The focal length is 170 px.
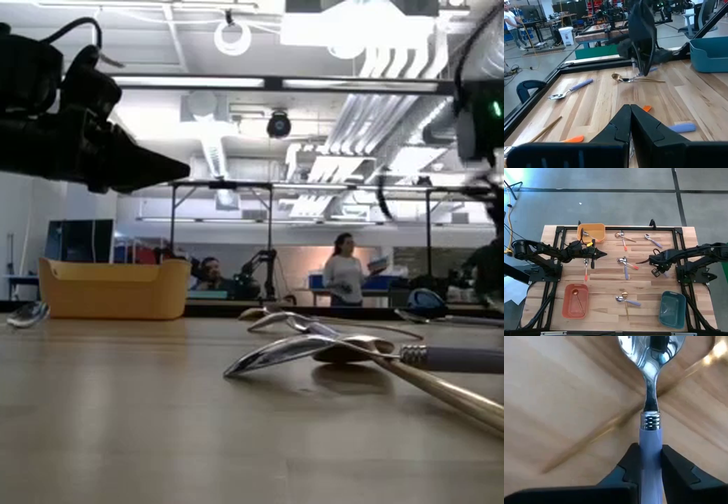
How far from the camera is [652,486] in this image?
9.3 cm

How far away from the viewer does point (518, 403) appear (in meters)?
0.109

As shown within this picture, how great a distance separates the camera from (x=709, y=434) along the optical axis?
111 mm

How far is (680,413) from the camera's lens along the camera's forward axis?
10.7 cm

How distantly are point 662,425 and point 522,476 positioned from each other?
106mm

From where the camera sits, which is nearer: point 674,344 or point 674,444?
point 674,344

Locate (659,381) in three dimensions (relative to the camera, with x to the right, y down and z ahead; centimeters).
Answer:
(2.7, -2.4, 10.0)

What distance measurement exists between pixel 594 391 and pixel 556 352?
0.029m

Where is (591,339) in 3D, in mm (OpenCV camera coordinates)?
(-13, -44, 95)

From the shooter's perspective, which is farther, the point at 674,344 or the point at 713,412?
the point at 713,412

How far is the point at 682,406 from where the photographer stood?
105mm

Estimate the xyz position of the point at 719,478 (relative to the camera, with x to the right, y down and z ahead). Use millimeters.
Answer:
(84, 47, 124)

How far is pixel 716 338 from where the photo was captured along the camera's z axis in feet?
0.296

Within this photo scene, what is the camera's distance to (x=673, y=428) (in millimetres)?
111

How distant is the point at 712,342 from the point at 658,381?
3.9cm

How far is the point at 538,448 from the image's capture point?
0.119m

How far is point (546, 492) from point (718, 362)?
109mm

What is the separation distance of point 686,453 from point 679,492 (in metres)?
0.059

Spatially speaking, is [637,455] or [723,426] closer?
[637,455]

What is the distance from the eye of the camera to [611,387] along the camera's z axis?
10.3 cm

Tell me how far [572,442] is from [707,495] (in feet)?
0.299
